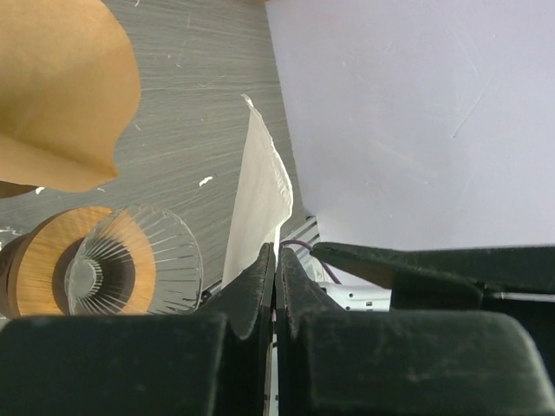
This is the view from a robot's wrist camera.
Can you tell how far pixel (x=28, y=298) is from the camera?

Approximately 8.6 in

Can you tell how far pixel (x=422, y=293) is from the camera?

Approximately 7.8 in

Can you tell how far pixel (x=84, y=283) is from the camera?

Approximately 10.6 in

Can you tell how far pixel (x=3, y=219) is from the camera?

Approximately 13.2 in

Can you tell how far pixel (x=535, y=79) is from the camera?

Approximately 23.0 in

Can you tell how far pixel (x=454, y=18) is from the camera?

Approximately 24.1 in

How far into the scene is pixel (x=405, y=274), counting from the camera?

Approximately 7.0 in

